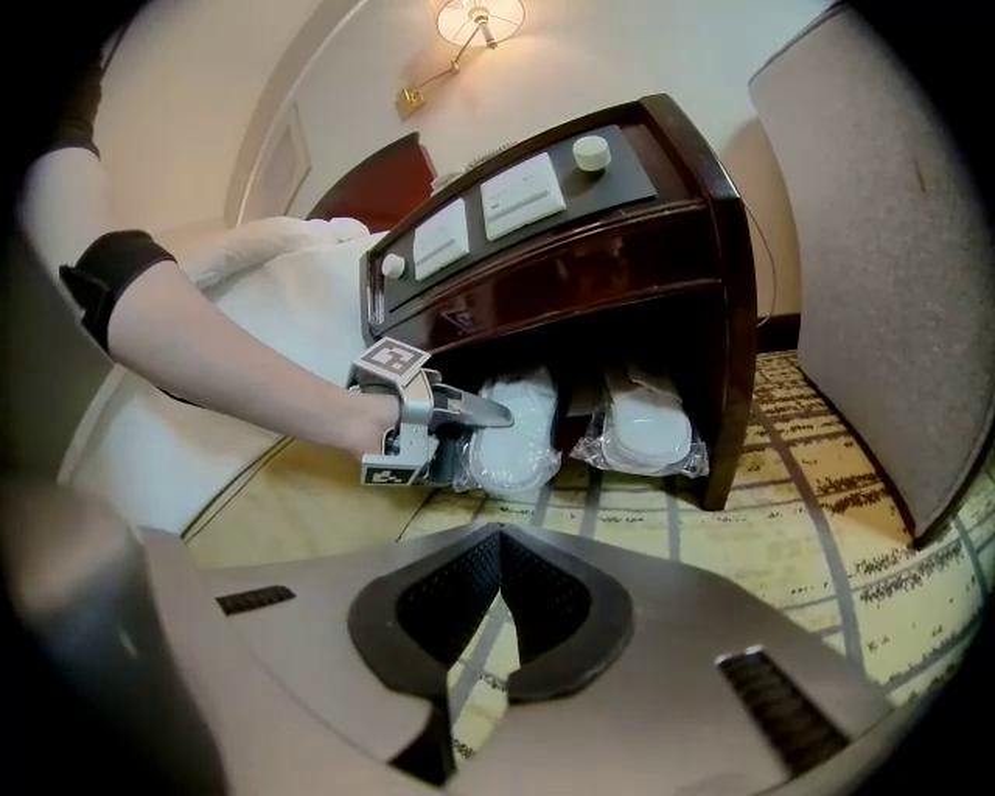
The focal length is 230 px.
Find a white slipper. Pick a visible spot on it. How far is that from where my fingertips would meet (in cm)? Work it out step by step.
Where the fingertips would meet: pixel (483, 514), depth ≈ 10.7 cm
White slipper: pixel (513, 460), depth ≈ 25.9 cm
Ahead = object depth - fingertip depth = 25.9 - 10.7 = 15.2 cm
Right of the fingertips ≈ 2.5 cm
Down from the fingertips ≈ 1.1 cm
Total distance = √(ahead² + right² + down²) = √(15.2² + 2.5² + 1.1²) = 15.4 cm
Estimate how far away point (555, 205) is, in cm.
18.2
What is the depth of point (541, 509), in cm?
38.4
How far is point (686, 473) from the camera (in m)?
0.19
